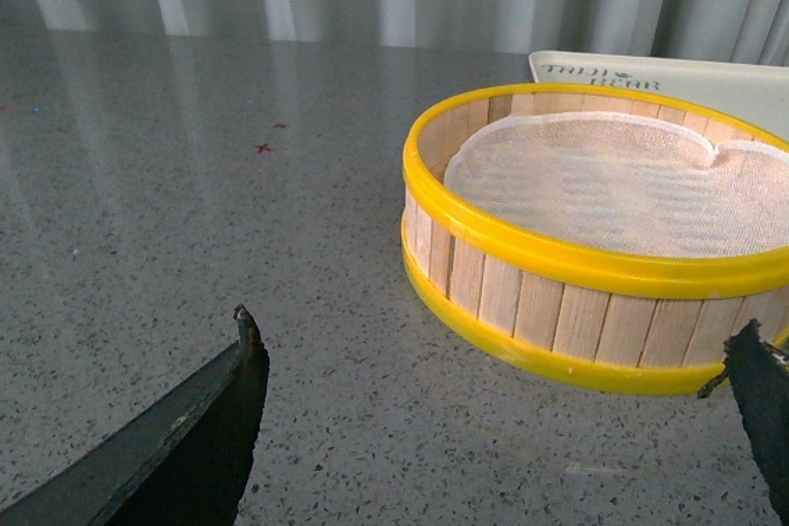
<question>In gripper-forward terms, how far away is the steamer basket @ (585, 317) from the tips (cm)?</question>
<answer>9.5cm.</answer>
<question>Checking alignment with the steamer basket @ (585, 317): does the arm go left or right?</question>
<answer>Right.</answer>
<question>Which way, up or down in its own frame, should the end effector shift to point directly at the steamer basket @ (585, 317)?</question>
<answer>Down.</answer>
